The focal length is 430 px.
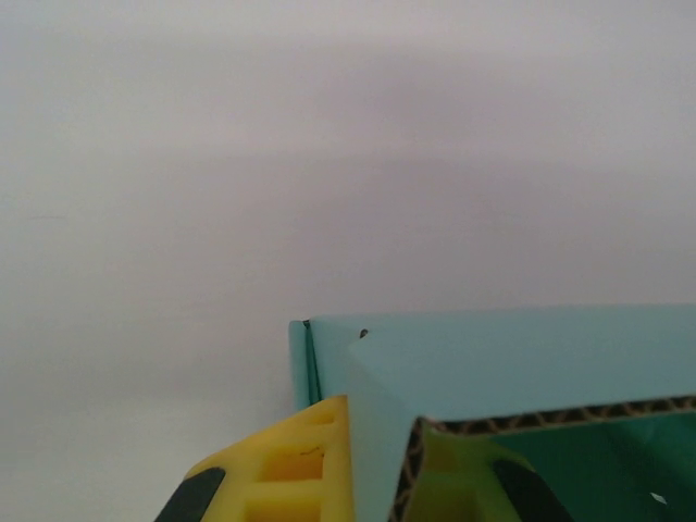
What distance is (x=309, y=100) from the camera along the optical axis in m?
0.251

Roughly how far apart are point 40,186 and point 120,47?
3.71 inches

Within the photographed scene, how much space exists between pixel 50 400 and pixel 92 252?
66 millimetres

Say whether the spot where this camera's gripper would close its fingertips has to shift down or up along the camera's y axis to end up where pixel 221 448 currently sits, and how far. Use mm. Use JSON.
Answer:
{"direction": "down", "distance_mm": 45}

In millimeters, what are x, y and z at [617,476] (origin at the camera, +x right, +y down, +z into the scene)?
(133, 105, 206)

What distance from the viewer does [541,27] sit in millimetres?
313

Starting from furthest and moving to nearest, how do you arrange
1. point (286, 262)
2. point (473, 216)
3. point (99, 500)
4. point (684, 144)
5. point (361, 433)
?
point (684, 144)
point (473, 216)
point (286, 262)
point (99, 500)
point (361, 433)

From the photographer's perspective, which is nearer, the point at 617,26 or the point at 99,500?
the point at 99,500

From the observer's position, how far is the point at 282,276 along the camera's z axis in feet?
0.691

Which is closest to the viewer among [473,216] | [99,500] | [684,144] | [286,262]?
[99,500]

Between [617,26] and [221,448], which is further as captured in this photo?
[617,26]

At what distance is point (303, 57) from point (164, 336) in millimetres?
183

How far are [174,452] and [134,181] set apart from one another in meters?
0.130

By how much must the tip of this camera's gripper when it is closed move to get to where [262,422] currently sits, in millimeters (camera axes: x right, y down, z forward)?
(-38, 36, 93)

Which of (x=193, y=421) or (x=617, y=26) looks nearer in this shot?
(x=193, y=421)

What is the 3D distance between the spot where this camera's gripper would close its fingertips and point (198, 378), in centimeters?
11.6

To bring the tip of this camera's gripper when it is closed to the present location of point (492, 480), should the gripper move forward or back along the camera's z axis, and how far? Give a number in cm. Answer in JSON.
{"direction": "back", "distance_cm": 3.4}

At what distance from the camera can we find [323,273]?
0.706 ft

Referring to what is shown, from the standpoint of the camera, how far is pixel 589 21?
326 millimetres

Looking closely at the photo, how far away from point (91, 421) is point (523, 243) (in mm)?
232

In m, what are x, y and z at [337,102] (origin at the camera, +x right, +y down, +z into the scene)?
(-0.004, -0.094, 0.254)

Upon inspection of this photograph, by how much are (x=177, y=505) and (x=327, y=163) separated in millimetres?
202

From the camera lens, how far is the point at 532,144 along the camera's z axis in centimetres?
27.2

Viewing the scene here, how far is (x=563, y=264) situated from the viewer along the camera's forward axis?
0.245 meters

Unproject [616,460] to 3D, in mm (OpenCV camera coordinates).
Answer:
(134, 98, 208)

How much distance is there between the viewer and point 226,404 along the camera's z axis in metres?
0.186

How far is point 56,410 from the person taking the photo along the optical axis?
173 mm
